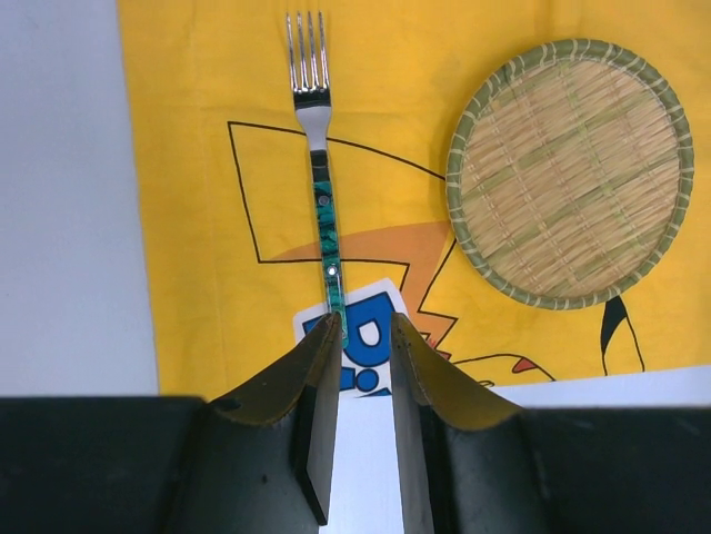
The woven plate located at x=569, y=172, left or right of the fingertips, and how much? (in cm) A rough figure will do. 14 cm right.
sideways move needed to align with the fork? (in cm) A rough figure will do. 3 cm left.
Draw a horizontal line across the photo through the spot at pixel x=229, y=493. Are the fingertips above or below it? Above.
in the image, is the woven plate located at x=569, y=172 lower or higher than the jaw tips Higher.
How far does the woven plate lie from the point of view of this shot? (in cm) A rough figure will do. 30 cm.
